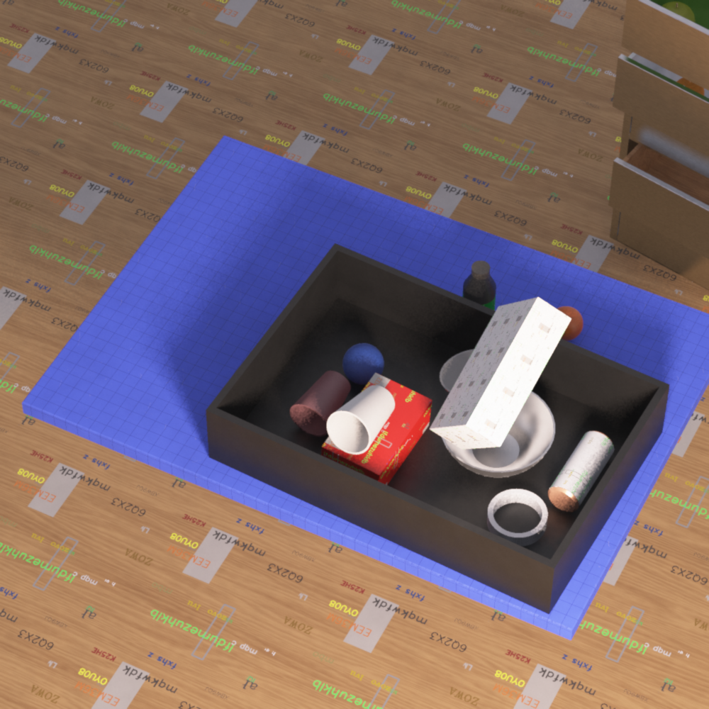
Question: Looking at this photo, what's the depth of the ball located at (362, 363)? I need it in centimeters. Roughly is fine. Just the number.
Answer: 403

Question: closer to camera: pixel (280, 412) or pixel (142, 598)?
Answer: pixel (280, 412)

Question: Could you check which is nearer to the camera, pixel (698, 583) or pixel (309, 383)?
Answer: pixel (309, 383)

Question: Estimate, in the real 3D scene, the distance from the ball located at (362, 363) to the box located at (500, 373). I need it in centimeters. Roughly is fine. Just the number.
Answer: 35

Question: What depth would a depth sensor at the camera report for the can located at (581, 471)? I need it in centimeters. Roughly is fine. Just the number.
Answer: 390

Question: Report the depth difference of pixel (346, 551) with respect to pixel (311, 403). I need it in centimeters. Roughly is fine. Just the number.
Answer: 81

Question: How far does the can located at (581, 471) sit from pixel (142, 598)? I need it in centimeters. Roughly is fine. Just the number.
Answer: 113

